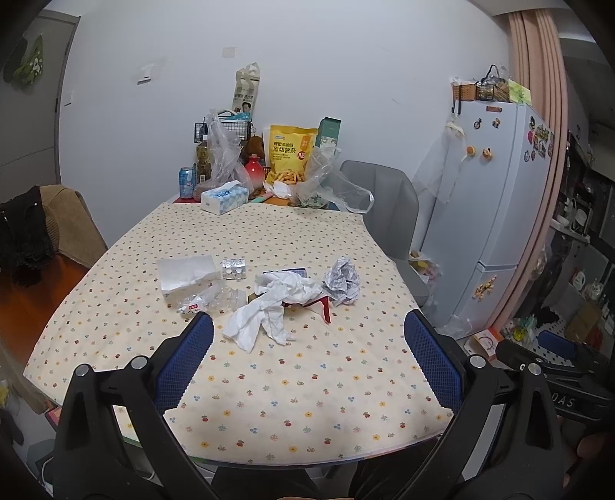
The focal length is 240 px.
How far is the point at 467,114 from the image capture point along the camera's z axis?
0.953m

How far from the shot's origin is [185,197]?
0.773 m

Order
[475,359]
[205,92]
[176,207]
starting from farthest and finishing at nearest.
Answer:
[205,92] > [176,207] > [475,359]

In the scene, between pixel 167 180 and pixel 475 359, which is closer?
pixel 475 359

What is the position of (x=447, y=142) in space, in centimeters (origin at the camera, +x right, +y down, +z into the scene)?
(84.2, -62.9, 114.0)

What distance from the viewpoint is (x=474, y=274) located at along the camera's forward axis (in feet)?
3.315

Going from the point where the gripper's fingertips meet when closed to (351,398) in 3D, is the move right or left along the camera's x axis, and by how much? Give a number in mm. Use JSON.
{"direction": "right", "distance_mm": 52}

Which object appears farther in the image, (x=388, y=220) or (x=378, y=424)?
(x=388, y=220)

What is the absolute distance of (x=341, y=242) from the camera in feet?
1.977

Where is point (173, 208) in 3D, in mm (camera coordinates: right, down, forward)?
(-436, -126, 680)

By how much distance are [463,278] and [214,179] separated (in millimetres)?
1300

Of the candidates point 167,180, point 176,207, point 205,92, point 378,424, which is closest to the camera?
point 378,424

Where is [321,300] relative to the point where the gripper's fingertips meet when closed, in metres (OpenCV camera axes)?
(0.023, 0.048, 0.226)

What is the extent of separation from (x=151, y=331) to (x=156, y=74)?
4.292 feet

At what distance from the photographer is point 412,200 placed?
44.41 inches

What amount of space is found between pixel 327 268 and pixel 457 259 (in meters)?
1.041

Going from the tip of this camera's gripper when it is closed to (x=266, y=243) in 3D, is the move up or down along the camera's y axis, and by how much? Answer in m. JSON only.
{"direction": "up", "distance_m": 0.043}

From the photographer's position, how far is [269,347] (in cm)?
29.2

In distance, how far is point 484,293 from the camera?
1.038m

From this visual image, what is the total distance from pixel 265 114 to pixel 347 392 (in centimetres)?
116.6

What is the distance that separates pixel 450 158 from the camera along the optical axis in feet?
3.732

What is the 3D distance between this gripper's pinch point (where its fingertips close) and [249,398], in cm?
17.4

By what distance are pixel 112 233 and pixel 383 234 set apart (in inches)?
66.27

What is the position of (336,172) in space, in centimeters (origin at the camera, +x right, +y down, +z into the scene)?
(9.6, -23.9, 73.8)

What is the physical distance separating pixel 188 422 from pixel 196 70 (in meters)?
1.345

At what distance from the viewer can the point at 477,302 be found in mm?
1058

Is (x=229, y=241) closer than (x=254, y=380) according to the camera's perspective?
No
